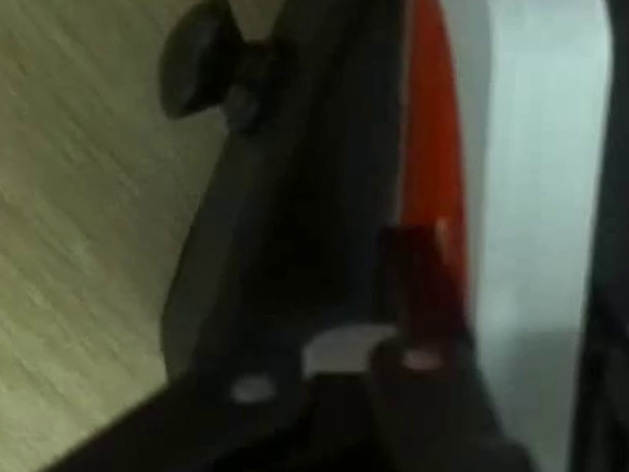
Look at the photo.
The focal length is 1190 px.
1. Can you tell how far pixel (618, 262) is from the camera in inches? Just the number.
10.8
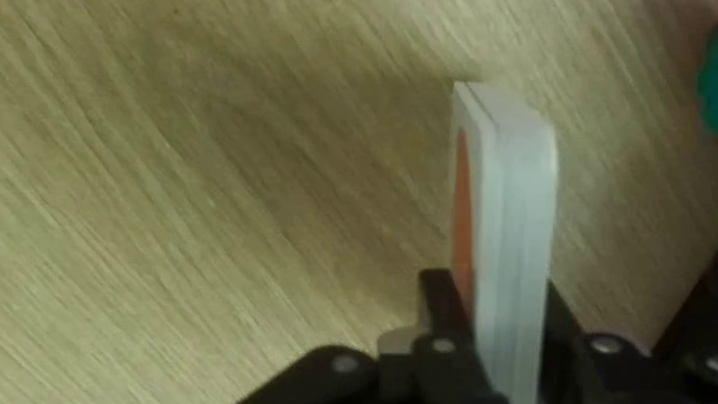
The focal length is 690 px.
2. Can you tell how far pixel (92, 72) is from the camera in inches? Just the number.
8.1
